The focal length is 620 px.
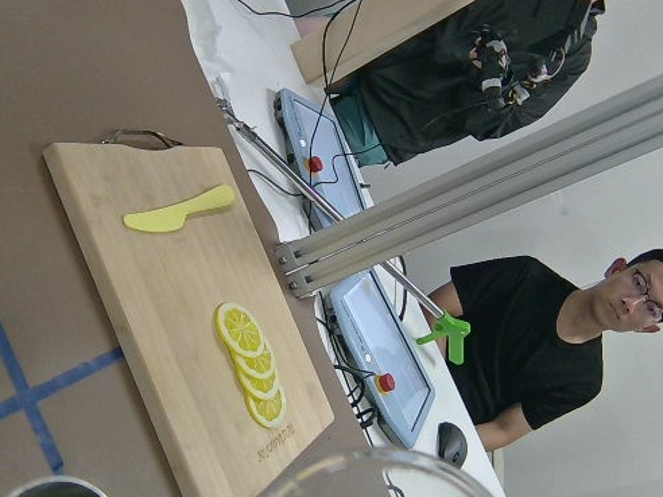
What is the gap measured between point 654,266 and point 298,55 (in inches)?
39.32

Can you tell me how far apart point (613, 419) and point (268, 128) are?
209.6 centimetres

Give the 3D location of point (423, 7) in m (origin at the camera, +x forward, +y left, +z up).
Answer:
(1.248, -0.183, 0.479)

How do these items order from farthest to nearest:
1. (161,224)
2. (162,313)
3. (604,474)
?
1. (604,474)
2. (161,224)
3. (162,313)

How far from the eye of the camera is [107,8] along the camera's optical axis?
64.4 centimetres

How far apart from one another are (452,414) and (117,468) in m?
1.024

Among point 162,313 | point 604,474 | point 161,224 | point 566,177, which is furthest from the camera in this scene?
point 604,474

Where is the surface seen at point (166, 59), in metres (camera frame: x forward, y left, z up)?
(0.705, 0.187, 0.213)

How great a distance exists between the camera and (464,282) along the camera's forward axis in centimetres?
173.0

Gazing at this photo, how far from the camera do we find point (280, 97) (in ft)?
3.794

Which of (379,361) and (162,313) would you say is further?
(379,361)

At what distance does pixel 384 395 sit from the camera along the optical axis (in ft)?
3.380

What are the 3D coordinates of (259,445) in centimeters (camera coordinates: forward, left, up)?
(55.7, 6.5, -17.7)

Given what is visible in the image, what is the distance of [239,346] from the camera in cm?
57.3

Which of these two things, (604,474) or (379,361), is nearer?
(379,361)

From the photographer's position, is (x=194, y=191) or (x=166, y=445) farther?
(x=194, y=191)

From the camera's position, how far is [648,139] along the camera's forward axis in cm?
57.7

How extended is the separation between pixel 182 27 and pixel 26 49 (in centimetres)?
27.1

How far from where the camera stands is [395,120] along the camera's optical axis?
1679mm

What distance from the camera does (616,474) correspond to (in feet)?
8.404

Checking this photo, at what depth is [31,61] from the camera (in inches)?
20.63

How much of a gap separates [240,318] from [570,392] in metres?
1.345

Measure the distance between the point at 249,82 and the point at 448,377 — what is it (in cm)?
78.4
